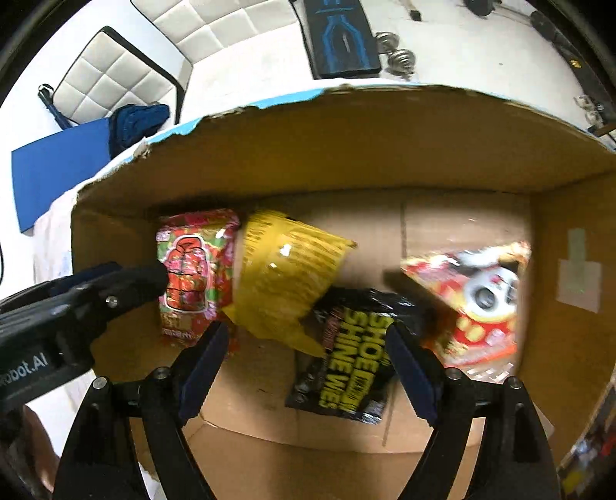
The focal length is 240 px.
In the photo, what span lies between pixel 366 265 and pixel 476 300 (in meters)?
0.081

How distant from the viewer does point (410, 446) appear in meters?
0.159

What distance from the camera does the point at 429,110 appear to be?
5.8 cm

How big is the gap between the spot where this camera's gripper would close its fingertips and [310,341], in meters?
0.012

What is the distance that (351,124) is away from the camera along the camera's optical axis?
0.235 feet

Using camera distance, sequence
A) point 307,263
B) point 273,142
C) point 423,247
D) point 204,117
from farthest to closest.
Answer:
point 423,247 > point 307,263 > point 273,142 > point 204,117

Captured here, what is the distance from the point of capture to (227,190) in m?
0.146

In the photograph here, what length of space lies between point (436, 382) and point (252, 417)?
0.200 meters

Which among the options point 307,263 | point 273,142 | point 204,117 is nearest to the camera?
point 204,117

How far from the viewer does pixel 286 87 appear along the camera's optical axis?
48.3cm

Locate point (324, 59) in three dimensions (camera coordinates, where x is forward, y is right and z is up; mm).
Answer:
(771, 80, 896)

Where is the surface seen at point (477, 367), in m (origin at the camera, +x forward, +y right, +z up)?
(0.141, 0.138, -0.086)

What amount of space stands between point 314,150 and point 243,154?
31mm

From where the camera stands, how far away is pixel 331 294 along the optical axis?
0.150 meters

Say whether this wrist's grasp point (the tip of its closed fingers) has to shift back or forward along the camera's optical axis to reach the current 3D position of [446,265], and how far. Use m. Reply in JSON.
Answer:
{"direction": "back", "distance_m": 0.019}

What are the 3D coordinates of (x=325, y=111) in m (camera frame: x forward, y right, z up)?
(0.064, 0.006, 0.047)

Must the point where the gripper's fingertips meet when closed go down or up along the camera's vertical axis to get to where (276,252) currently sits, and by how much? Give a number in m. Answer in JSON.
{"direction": "up", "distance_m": 0.041}

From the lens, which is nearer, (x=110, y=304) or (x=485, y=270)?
(x=110, y=304)

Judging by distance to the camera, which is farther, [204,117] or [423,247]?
[423,247]

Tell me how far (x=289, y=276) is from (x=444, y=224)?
0.111 metres

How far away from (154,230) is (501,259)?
0.257 metres

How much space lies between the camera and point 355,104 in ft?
0.195

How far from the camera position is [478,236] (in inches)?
5.39

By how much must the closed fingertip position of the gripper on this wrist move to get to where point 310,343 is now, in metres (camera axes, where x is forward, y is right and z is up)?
(0.006, 0.001, -0.012)

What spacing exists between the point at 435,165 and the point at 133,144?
88.7 centimetres

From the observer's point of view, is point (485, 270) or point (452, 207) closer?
point (485, 270)

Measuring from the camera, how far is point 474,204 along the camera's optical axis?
13.6 centimetres
